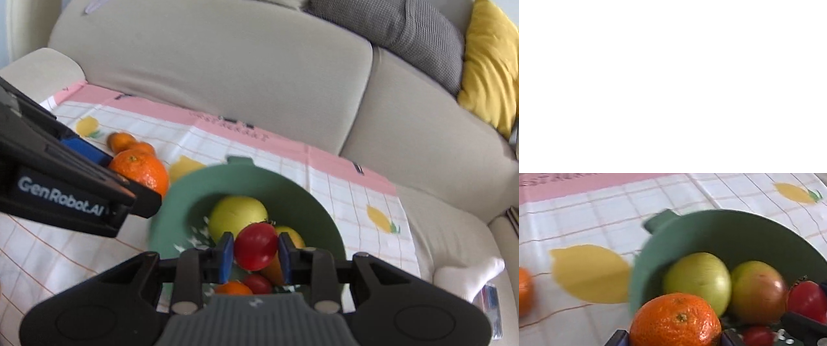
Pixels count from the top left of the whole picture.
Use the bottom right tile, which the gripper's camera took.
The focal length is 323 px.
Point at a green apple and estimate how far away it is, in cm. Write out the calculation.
Location: (698, 278)
Edges: (669, 266), (731, 292)
Span in pixels = sqrt((731 - 669)^2 + (292 - 266)^2) = 67 px
Real span ≈ 6.1 cm
Distance from the camera = focal length * real span / span in pixels = 323 * 6.1 / 67 = 29.4 cm
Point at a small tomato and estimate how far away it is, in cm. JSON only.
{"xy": [756, 336], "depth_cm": 29.8}
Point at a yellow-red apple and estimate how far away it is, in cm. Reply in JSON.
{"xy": [758, 290], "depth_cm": 29.2}
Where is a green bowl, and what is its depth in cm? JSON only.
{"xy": [763, 228], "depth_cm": 31.8}
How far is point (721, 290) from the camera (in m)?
0.284
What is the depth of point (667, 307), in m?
0.147
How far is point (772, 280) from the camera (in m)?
0.296
